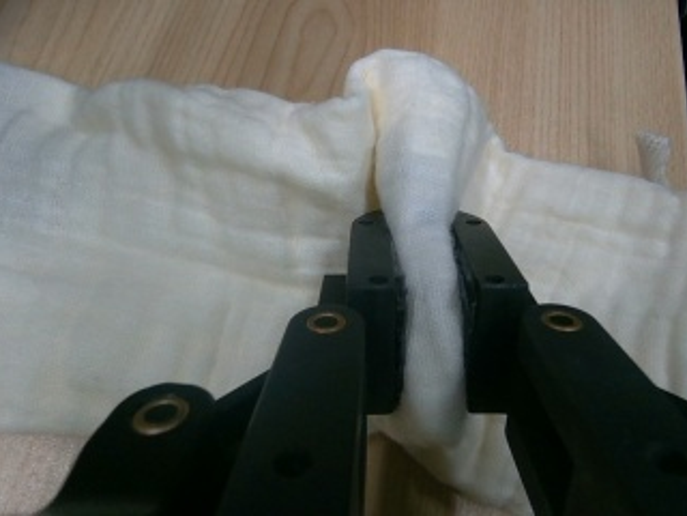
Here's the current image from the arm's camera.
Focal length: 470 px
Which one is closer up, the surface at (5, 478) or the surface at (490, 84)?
the surface at (5, 478)

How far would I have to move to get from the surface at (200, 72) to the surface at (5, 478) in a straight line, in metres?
0.103 meters

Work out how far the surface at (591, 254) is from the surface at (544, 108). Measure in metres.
0.052 meters

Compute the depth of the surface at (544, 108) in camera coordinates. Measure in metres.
0.132 meters

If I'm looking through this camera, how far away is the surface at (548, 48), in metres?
0.140 meters

